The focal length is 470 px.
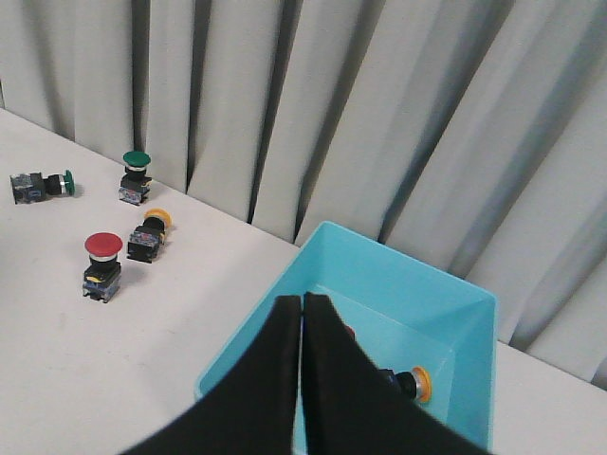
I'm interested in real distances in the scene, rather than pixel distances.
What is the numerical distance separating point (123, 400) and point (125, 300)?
0.433 feet

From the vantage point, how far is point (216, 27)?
60.9 centimetres

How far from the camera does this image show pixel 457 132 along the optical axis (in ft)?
1.764

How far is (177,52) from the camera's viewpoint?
25.05 inches

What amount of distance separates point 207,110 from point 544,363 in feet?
1.932

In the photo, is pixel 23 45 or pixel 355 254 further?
pixel 23 45

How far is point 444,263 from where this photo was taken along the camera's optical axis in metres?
0.654

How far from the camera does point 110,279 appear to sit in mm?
530

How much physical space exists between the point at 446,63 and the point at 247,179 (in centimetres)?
32.5

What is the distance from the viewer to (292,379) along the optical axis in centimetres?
7.9

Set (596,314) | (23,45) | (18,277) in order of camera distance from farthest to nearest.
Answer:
(23,45) > (596,314) > (18,277)

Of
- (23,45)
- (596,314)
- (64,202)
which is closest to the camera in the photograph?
(596,314)

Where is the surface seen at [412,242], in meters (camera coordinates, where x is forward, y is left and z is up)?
(0.629, -0.150, -0.035)

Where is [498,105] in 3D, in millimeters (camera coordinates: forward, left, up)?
(513, -216, 121)

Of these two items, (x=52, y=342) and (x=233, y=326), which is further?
(x=233, y=326)

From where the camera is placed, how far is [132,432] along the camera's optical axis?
0.430 metres

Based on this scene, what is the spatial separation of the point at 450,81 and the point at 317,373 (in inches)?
20.51

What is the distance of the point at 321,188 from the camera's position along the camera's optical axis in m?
0.648

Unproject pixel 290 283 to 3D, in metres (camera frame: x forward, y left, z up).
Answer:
(0.547, 0.011, -0.079)

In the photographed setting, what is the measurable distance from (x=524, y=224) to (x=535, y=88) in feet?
0.518

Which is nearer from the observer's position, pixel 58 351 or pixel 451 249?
pixel 58 351

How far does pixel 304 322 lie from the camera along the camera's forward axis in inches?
3.80

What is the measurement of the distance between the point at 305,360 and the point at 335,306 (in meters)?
0.543
